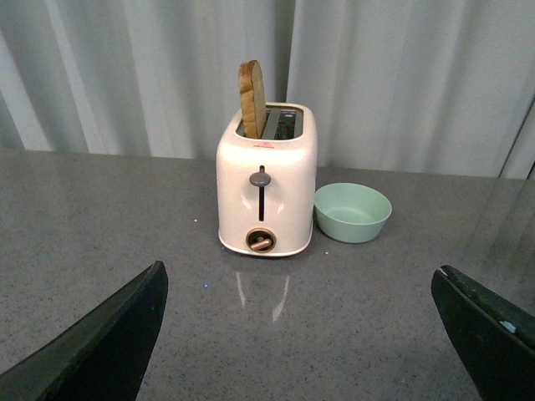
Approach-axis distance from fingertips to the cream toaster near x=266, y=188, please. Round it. Roughly 27 cm.
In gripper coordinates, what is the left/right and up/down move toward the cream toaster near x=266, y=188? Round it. Left by 1 cm, then down by 11 cm.
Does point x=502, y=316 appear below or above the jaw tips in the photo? Below.
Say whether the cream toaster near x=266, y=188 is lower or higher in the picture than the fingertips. Higher.
